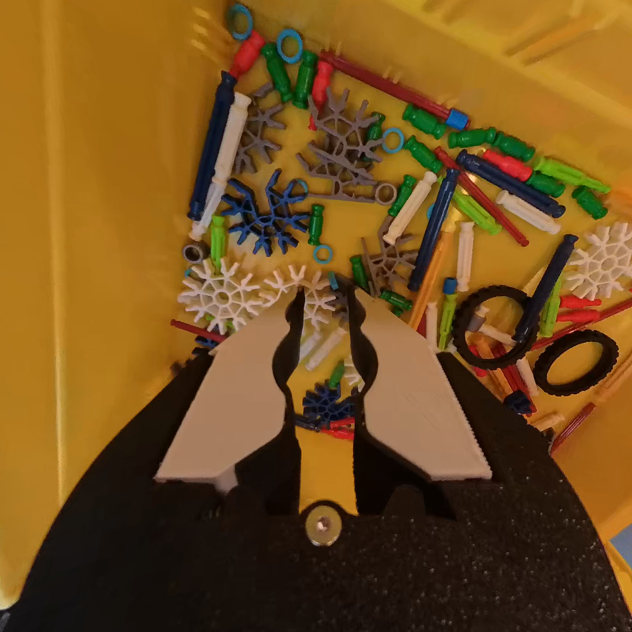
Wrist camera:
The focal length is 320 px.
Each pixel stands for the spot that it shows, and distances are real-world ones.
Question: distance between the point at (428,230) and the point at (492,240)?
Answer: 0.036 metres.

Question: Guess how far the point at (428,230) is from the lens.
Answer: 0.139 metres.

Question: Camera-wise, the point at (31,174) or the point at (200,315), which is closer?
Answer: The point at (31,174).

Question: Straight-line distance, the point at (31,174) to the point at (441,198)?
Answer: 0.129 metres.

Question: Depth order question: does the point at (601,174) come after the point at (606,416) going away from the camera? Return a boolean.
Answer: False

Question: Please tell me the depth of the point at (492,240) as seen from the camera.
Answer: 0.148 metres.

